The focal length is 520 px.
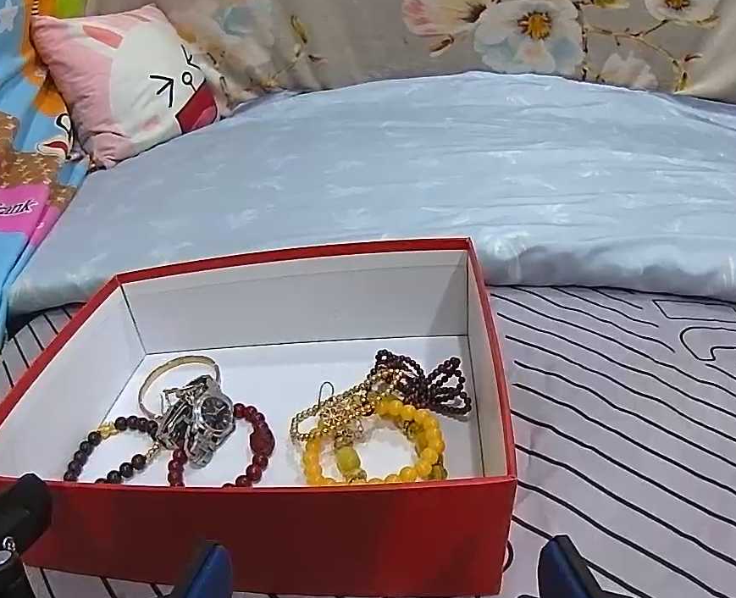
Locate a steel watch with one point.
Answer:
(205, 415)

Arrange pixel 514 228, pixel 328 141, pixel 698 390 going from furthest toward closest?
pixel 328 141, pixel 514 228, pixel 698 390

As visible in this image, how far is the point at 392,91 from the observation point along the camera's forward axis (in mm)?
985

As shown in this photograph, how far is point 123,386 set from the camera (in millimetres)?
315

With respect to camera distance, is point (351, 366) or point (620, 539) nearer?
point (620, 539)

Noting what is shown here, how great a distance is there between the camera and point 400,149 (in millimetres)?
625

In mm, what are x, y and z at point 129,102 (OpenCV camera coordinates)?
(-425, -377, 842)

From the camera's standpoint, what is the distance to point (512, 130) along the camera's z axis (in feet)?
2.313

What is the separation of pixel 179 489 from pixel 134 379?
0.199 m

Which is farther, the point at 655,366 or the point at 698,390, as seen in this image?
the point at 655,366

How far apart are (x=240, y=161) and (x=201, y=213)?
19.7cm

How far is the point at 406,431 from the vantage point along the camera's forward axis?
9.77 inches

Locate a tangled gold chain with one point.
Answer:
(336,406)

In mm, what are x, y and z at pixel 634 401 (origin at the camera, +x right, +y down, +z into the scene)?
(142, 49, 250)

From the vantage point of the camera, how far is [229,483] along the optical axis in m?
0.233

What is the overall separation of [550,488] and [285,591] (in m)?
0.122

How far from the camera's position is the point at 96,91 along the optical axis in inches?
31.59

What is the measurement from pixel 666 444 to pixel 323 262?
0.698 ft

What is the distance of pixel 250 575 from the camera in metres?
0.172
